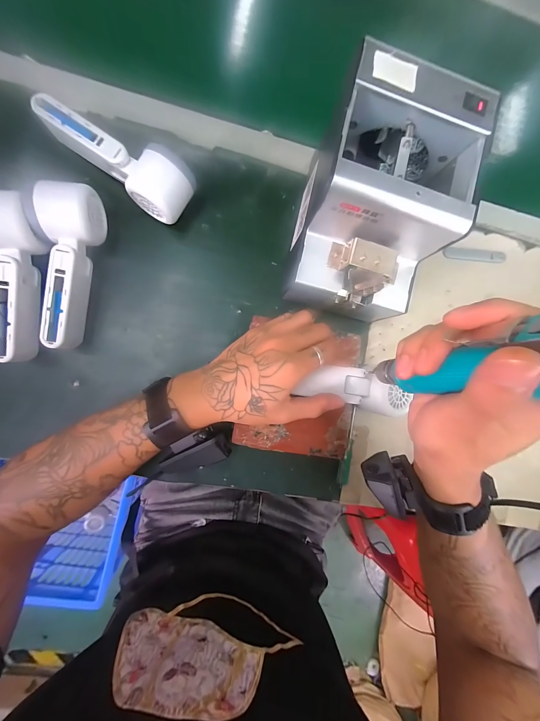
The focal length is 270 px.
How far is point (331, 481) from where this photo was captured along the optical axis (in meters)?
0.350

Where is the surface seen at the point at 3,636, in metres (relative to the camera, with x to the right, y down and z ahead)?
(-0.200, 0.207, 0.203)

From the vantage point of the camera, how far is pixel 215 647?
0.234 m

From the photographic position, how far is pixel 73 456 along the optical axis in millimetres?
242

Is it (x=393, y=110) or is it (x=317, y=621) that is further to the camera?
(x=317, y=621)

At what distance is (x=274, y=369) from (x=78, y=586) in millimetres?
763

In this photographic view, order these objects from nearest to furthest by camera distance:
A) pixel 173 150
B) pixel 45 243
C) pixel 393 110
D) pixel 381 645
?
pixel 393 110 < pixel 45 243 < pixel 173 150 < pixel 381 645

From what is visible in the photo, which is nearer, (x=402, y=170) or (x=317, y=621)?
(x=402, y=170)

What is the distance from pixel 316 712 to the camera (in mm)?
318

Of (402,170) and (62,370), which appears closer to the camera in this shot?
(402,170)

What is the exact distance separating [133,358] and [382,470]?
286 millimetres

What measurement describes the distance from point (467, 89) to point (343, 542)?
129.1 centimetres

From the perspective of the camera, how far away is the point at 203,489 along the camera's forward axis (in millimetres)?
448

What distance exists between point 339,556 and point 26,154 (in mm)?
1384

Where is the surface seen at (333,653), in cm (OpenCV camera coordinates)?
(7.9, 36.2, 33.5)

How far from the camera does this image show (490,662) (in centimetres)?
24.0

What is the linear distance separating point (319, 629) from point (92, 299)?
1.639 ft

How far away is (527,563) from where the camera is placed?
48.2cm

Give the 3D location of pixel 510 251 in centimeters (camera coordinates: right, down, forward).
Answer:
(34.3, -15.5, 38.6)

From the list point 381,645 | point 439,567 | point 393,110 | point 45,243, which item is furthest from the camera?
point 381,645

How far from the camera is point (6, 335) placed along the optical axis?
0.264 meters

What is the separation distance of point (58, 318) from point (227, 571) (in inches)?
15.63

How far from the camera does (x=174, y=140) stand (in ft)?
1.040
